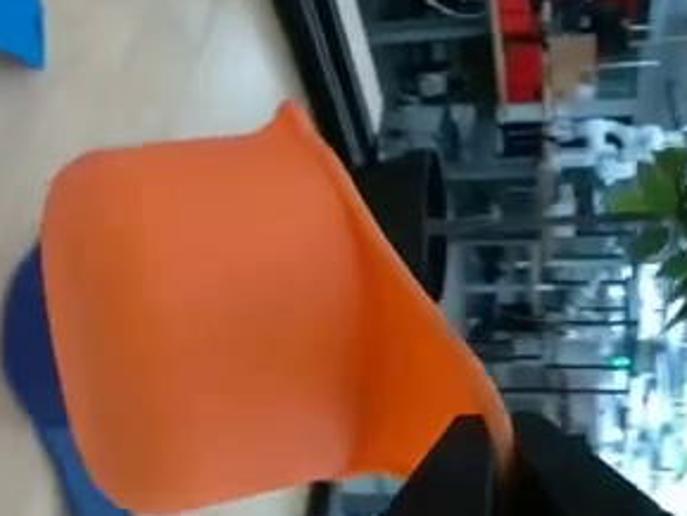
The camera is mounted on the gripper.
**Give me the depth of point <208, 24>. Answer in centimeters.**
43.2 centimeters

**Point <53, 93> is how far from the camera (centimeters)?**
30.4 centimeters

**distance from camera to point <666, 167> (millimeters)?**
492 millimeters

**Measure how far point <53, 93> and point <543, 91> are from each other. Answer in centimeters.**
353.4 centimeters

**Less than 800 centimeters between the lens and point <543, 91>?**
yes

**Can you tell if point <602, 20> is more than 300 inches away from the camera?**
no

